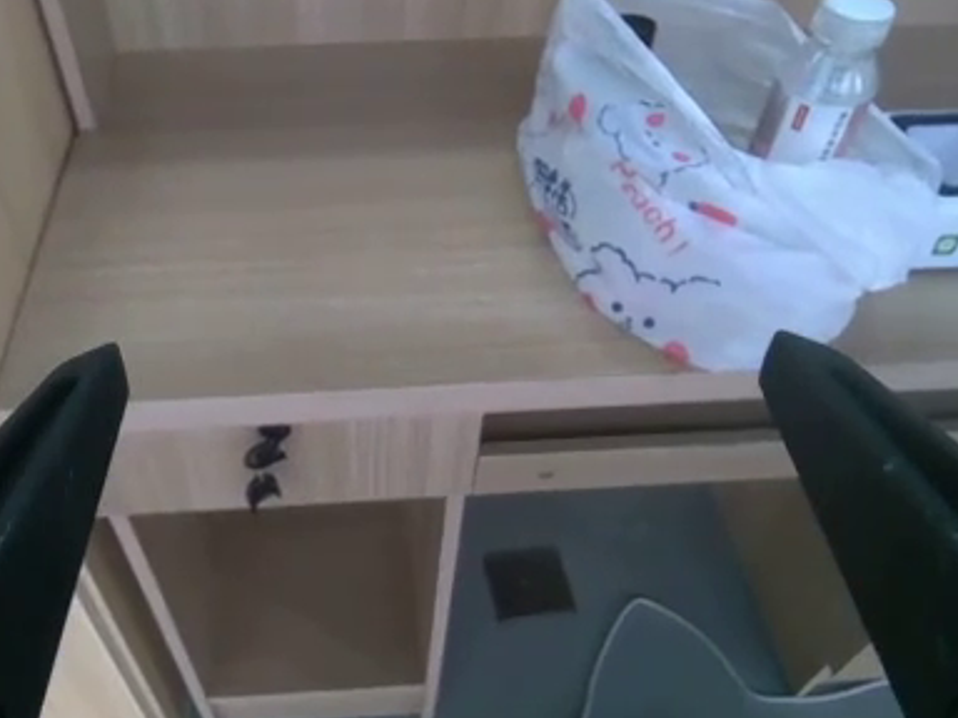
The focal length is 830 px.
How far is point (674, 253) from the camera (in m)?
0.49
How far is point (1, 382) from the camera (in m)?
0.50
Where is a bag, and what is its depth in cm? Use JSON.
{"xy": [727, 248], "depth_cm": 47.7}
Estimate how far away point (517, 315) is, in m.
0.55
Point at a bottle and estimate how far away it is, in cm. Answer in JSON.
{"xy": [827, 83], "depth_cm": 47.0}
